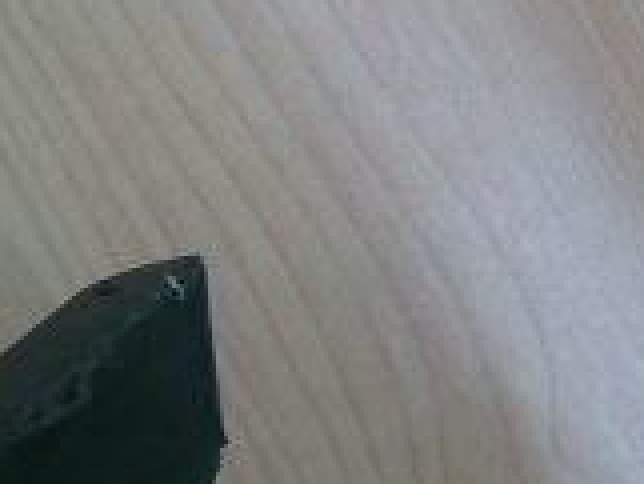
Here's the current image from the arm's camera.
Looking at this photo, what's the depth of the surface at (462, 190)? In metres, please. 0.196 metres
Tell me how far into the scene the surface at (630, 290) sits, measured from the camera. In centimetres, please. 19.0 centimetres
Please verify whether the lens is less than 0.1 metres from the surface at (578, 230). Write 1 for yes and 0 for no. 0
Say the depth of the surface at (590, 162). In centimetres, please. 19.6 centimetres
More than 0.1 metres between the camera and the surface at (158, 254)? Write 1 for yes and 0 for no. 1
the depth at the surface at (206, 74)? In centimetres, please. 20.3 centimetres
